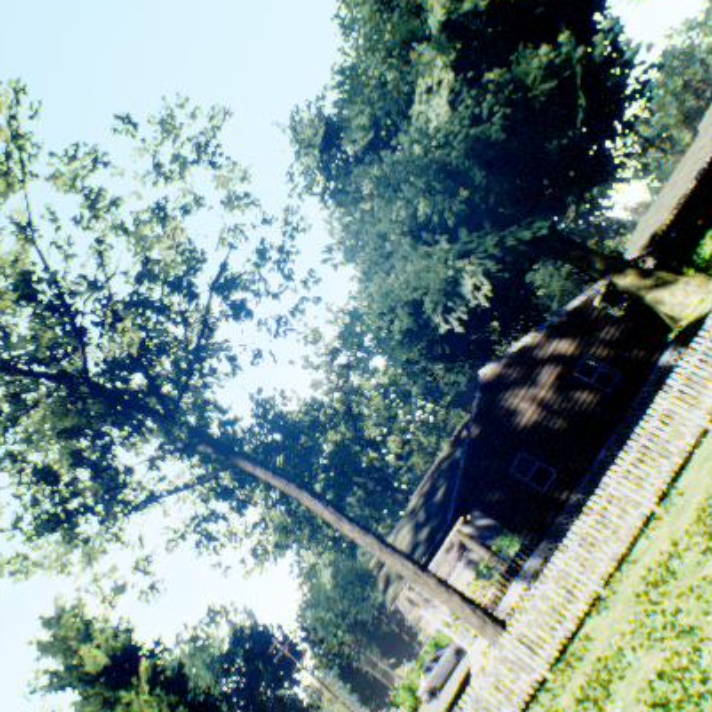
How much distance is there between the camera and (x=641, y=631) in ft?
37.0

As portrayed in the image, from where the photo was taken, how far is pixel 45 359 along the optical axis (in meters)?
15.8

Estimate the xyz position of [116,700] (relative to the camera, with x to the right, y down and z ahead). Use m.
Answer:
(-10.04, 14.44, 22.66)

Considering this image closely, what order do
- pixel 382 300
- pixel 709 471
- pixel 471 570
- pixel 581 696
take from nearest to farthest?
pixel 581 696 → pixel 709 471 → pixel 382 300 → pixel 471 570

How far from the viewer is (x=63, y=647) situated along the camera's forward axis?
23361 mm

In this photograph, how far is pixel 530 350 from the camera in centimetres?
2672

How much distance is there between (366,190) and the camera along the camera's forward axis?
35858mm

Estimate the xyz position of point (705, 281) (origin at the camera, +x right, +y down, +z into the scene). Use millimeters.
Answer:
(18590, -4047, 33834)

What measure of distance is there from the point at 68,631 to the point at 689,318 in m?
34.1

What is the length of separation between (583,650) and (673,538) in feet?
11.3

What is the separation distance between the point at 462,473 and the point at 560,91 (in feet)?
62.4

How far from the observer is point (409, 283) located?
34.1 m

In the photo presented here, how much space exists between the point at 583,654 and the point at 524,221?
2343 centimetres

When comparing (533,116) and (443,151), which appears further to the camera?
(533,116)

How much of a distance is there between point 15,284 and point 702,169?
64.9 metres

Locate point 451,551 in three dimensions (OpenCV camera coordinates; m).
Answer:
(9.86, 20.81, 62.84)

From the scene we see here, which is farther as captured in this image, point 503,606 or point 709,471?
point 503,606

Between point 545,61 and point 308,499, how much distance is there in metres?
23.1

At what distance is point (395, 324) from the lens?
34.0m

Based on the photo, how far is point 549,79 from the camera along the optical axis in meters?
27.6

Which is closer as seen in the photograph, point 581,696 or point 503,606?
point 581,696

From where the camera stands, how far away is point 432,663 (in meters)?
38.2

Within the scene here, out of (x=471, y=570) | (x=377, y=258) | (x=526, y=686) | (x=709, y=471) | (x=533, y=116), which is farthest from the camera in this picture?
(x=471, y=570)
